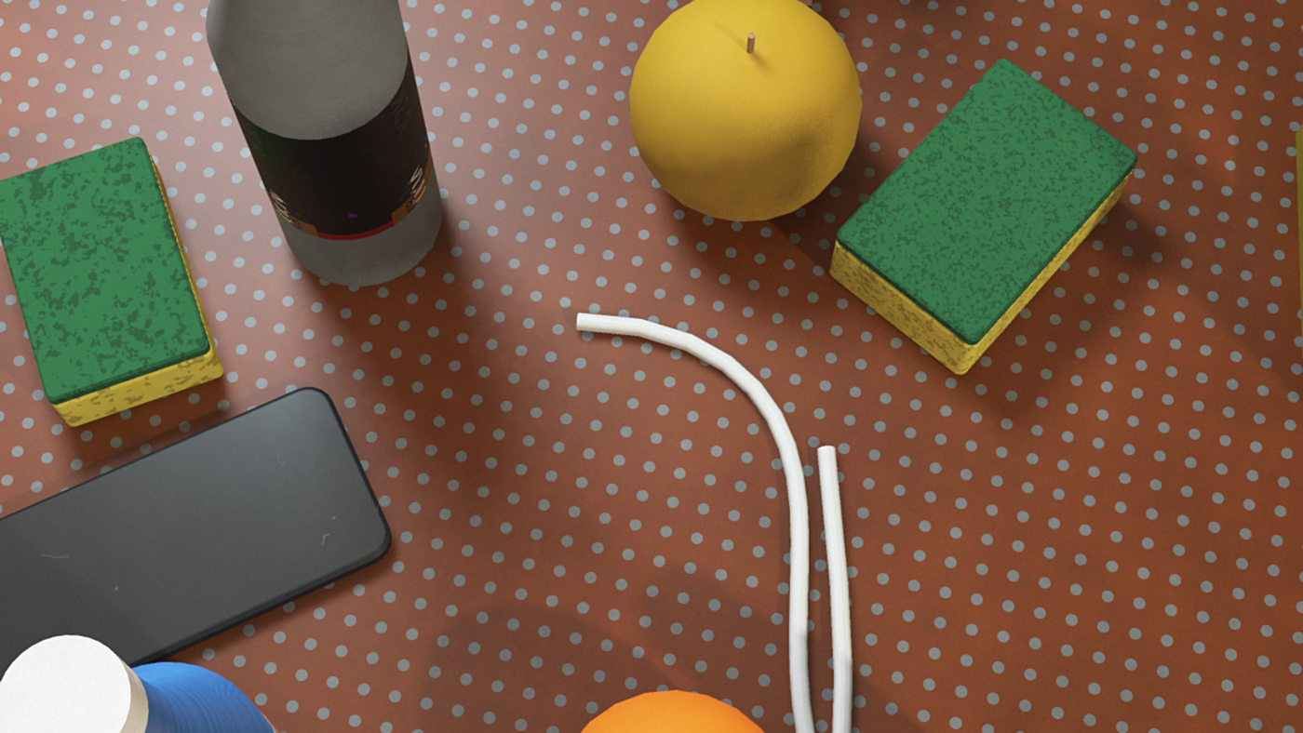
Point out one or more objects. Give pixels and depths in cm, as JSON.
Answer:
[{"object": "sponge", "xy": [981, 215], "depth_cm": 70.1}]

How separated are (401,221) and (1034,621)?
0.262 m

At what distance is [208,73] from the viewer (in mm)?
761

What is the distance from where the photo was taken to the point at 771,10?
68.6cm

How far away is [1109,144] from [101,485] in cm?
37.9

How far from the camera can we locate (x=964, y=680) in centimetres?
67.5

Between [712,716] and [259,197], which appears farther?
[259,197]

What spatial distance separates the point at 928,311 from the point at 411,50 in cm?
22.9

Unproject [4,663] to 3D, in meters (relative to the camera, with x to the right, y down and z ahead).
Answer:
(-0.219, 0.101, 0.668)

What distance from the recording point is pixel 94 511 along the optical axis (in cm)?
68.8

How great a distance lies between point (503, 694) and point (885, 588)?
13.8 centimetres

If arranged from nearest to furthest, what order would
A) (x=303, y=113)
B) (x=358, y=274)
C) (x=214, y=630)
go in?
(x=303, y=113) < (x=214, y=630) < (x=358, y=274)

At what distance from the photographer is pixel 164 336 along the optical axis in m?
0.689

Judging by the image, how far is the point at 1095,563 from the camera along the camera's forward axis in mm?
691

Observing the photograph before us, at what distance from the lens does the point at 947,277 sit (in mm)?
692

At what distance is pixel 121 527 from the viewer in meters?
0.686

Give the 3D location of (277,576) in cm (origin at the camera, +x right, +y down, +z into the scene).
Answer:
(-12.9, 7.2, 67.9)

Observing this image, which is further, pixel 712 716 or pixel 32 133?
pixel 32 133
